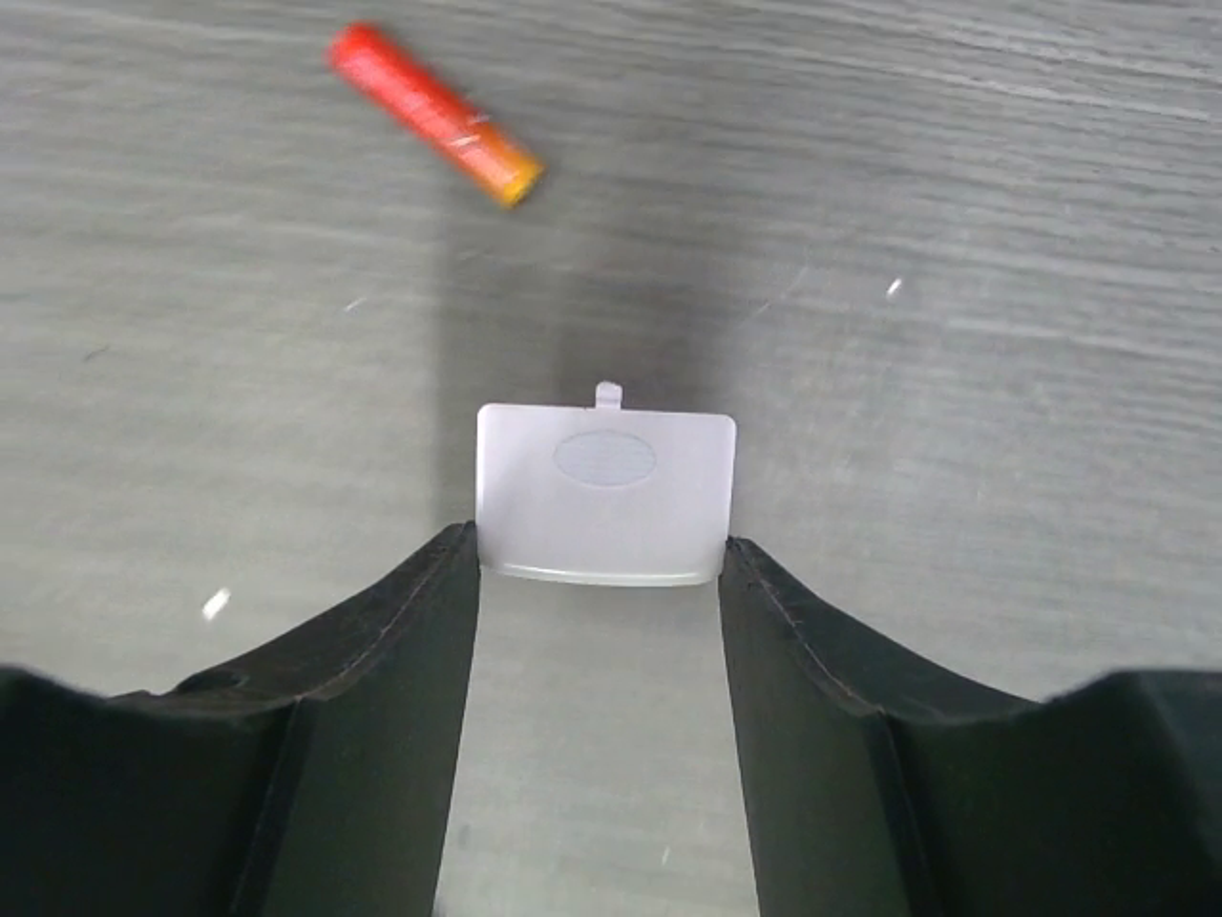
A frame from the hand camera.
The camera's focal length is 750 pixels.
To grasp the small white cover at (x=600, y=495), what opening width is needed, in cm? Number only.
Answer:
4.7
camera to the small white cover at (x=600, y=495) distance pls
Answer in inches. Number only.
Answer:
5.5
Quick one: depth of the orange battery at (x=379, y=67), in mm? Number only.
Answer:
138
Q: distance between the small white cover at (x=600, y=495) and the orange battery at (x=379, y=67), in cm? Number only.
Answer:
9.0
